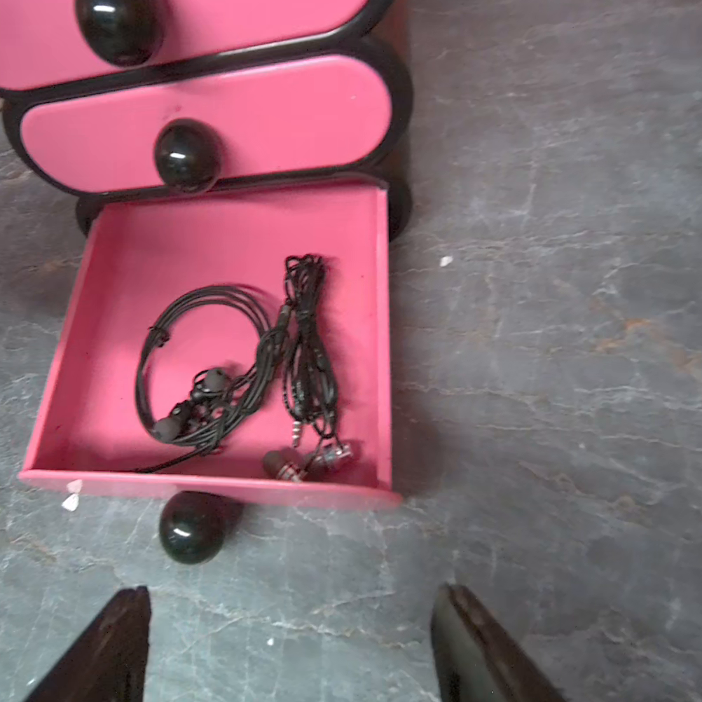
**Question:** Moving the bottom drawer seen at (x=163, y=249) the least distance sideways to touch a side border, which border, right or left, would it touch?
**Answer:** Left

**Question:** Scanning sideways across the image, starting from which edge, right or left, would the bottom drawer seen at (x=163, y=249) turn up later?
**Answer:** Right

